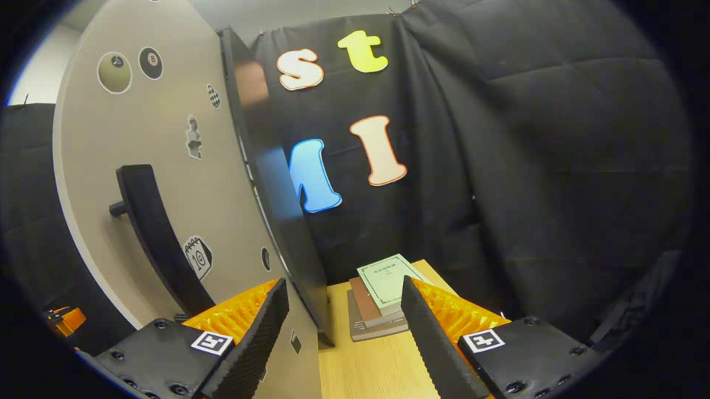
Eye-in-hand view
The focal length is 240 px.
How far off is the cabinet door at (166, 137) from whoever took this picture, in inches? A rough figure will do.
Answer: 7 in
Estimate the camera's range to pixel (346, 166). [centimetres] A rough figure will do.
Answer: 88 cm
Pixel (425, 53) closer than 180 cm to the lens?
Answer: yep
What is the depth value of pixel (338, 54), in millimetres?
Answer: 826 mm
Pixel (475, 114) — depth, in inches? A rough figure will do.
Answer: 29 in
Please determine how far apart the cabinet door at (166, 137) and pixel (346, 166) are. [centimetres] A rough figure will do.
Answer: 74 cm
